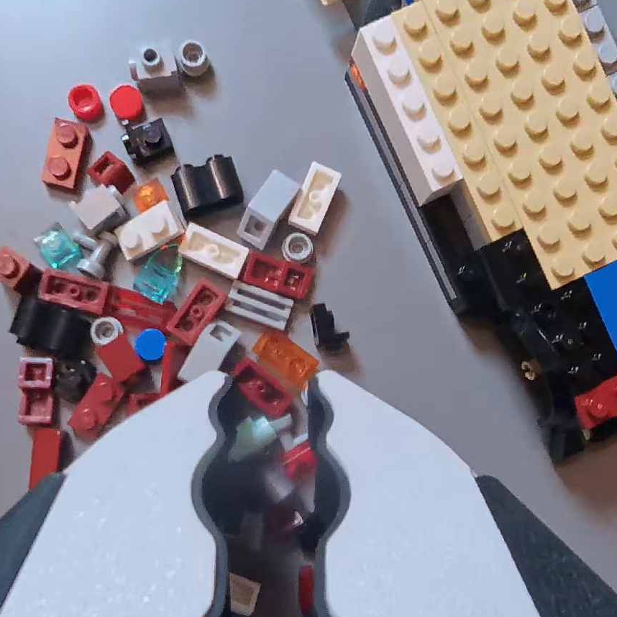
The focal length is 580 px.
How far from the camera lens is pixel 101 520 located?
0.079m

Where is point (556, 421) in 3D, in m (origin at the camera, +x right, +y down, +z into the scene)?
(0.060, 0.030, 0.143)

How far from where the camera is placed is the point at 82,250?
15.0cm

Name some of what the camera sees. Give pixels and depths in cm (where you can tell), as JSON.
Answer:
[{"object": "dark red brick", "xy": [259, 390], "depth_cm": 14.6}, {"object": "vehicle", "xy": [480, 28], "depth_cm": 15.1}, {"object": "clear orange plate", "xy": [286, 357]}]

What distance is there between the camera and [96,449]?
0.095m

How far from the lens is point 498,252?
14.2 centimetres

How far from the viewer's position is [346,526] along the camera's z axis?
81 mm

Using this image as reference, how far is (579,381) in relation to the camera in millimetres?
135

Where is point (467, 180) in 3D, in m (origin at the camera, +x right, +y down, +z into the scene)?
(0.036, -0.027, 0.145)

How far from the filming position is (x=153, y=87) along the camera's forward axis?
0.157 m

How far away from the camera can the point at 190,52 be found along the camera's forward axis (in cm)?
16.0
